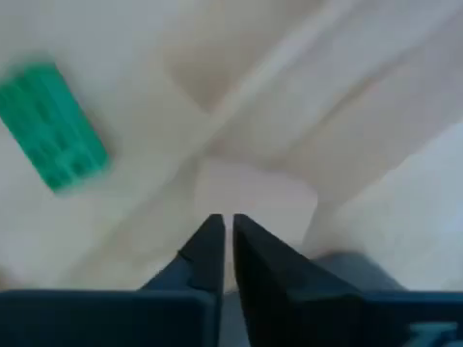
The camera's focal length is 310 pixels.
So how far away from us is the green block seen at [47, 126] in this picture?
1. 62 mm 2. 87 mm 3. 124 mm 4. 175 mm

4.

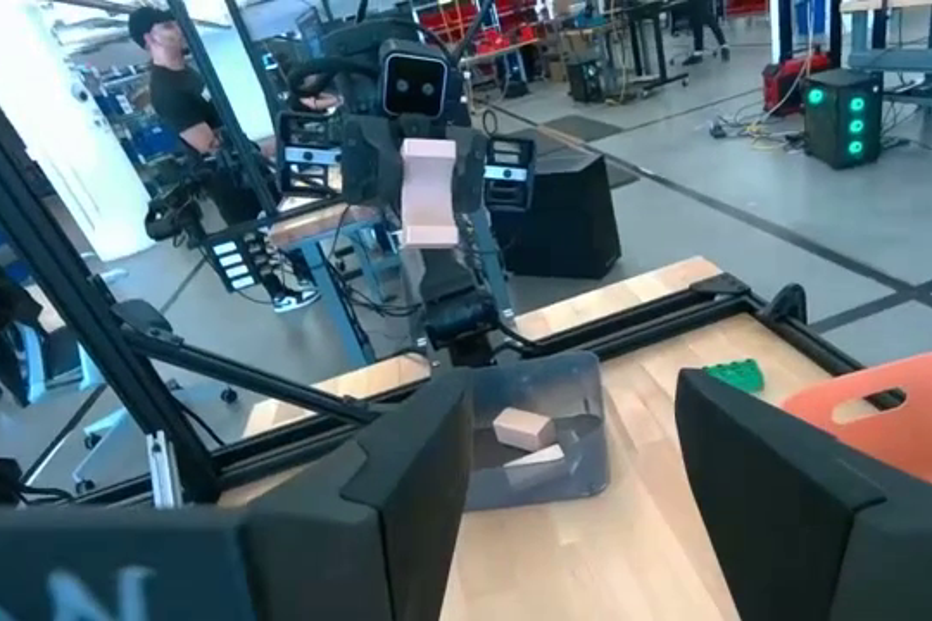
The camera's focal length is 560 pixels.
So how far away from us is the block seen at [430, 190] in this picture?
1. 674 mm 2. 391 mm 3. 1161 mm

2.

